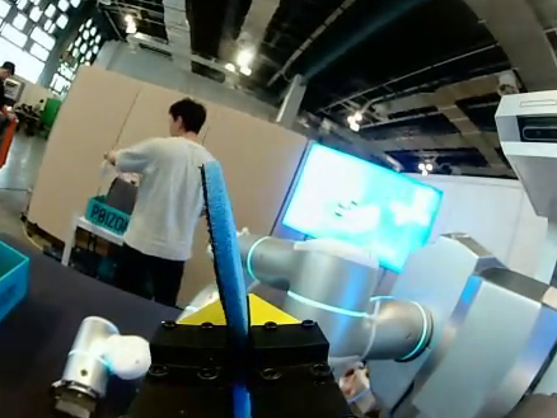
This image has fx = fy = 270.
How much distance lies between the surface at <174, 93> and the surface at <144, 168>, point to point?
Best guess: 97 cm.

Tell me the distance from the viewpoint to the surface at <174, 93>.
It's about 204 cm away.

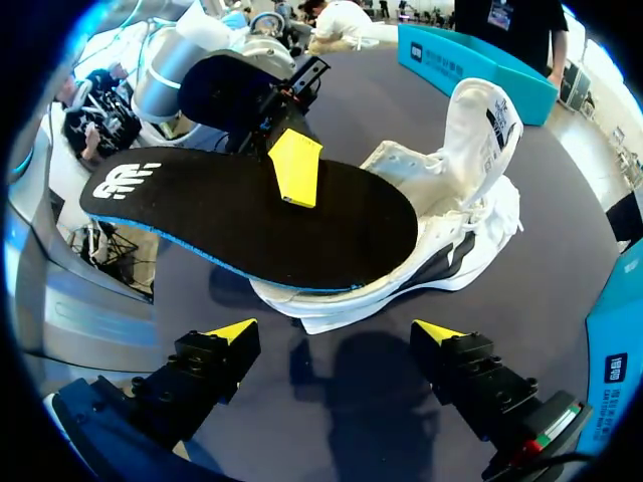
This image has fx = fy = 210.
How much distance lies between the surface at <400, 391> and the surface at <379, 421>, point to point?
Best guess: 4 cm.

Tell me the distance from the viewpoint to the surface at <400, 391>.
It's about 16 cm away.

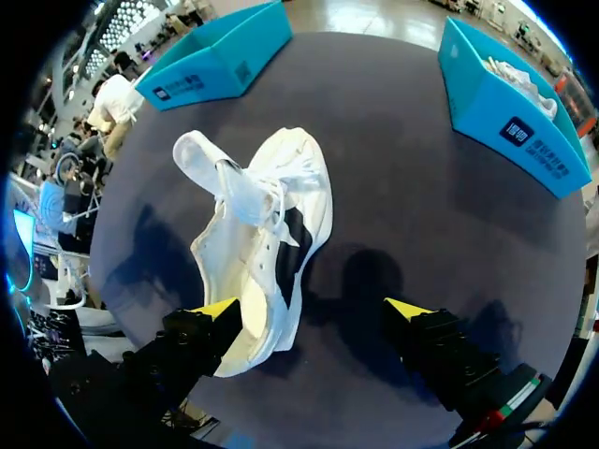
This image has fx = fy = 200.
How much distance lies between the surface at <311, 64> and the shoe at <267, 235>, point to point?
Best guess: 40 cm.

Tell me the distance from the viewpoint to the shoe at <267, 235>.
It's about 15 cm away.

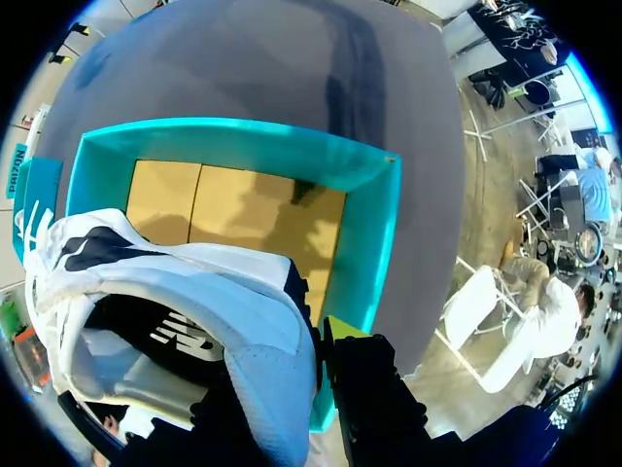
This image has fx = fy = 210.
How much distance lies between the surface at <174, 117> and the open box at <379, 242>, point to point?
Best guess: 36 cm.

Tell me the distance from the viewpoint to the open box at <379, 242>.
It's about 15 cm away.

